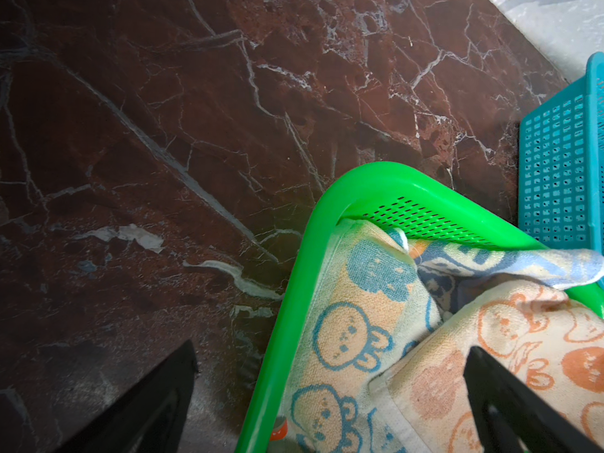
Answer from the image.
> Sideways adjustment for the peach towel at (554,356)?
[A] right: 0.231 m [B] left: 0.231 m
A
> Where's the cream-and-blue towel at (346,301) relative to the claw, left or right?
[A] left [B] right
B
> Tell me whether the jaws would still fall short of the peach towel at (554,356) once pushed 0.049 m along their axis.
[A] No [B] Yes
B
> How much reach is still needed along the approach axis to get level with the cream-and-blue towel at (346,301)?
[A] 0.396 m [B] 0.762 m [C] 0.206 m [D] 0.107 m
D
